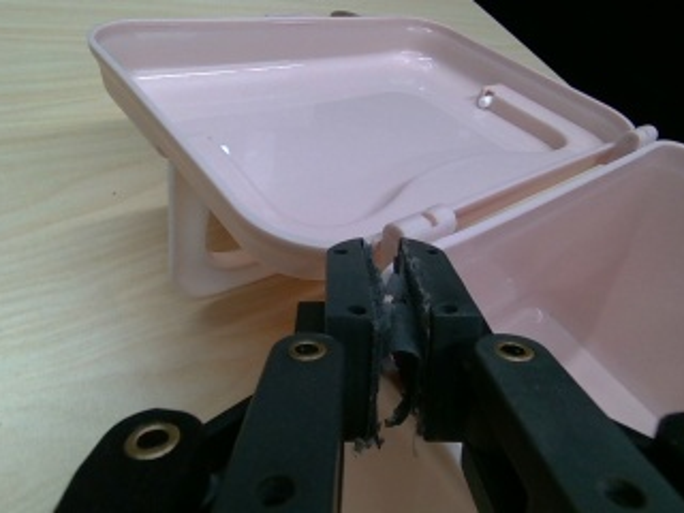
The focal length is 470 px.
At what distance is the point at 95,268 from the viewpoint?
220mm

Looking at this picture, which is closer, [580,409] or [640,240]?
[580,409]

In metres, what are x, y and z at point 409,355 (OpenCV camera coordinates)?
(0.012, 0.018, 0.082)

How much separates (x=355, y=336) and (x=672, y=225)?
21.9 centimetres

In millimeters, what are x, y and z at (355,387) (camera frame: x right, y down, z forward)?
(2, 23, 80)

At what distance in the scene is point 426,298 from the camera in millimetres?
84

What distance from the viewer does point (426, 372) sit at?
80 millimetres

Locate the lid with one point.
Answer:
(336,118)

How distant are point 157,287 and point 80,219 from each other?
0.180 feet

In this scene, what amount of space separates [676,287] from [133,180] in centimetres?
29.2

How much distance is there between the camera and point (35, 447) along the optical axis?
170mm

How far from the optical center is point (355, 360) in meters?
0.08

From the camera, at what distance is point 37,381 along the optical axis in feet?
0.60

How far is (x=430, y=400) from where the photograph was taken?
0.259 ft

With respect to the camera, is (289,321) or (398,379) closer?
(398,379)

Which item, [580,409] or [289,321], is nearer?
[580,409]

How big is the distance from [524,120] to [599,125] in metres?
0.04

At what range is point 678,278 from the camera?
9.09 inches
